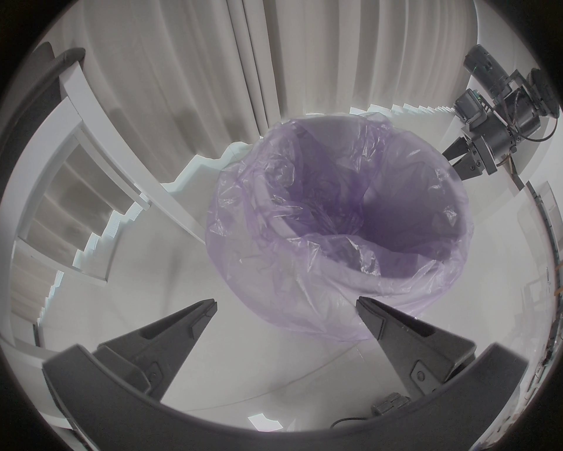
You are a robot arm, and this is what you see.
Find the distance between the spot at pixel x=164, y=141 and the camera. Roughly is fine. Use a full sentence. The z-distance from the camera to the spot at pixel x=164, y=141 is 384 mm.
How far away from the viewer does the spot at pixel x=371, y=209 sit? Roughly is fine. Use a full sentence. The range from the camera to the spot at pixel x=371, y=209 is 248 mm.
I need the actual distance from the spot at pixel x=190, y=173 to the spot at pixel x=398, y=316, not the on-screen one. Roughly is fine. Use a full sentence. distance from the spot at pixel x=190, y=173 to the spot at pixel x=398, y=316 is roughly 680 mm
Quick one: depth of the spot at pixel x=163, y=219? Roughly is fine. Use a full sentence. From the lens, the spot at pixel x=163, y=219 is about 429 mm away.
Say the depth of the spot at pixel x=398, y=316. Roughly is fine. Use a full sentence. The camera's distance to the spot at pixel x=398, y=316 comes out to 54 mm.
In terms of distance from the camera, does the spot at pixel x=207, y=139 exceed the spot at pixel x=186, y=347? yes
